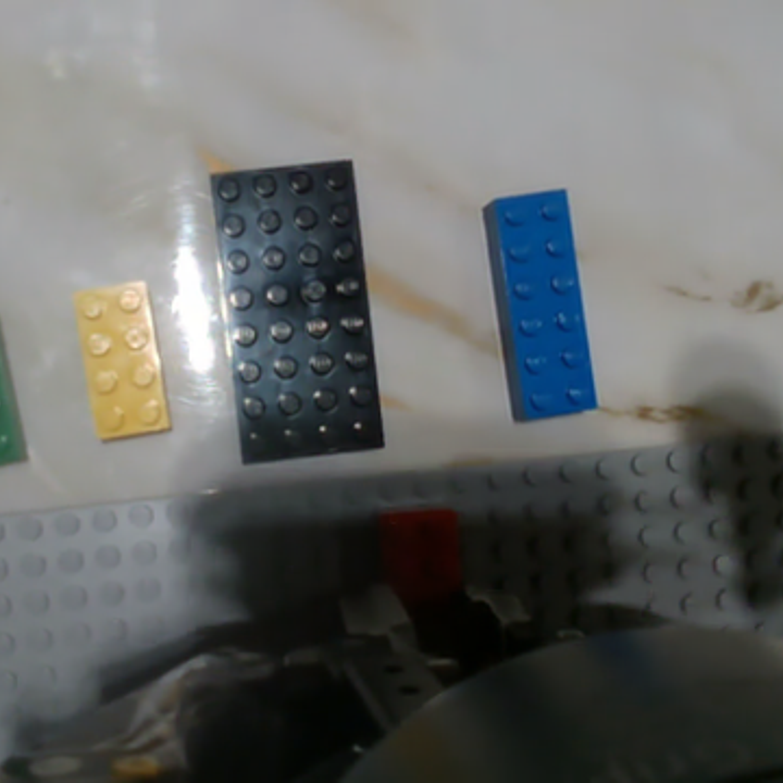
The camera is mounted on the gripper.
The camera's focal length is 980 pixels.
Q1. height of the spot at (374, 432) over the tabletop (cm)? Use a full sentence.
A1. The spot at (374, 432) is 0.0 cm above the tabletop.

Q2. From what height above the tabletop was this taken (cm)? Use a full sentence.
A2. The lens's height over the tabletop is 21.8 cm.

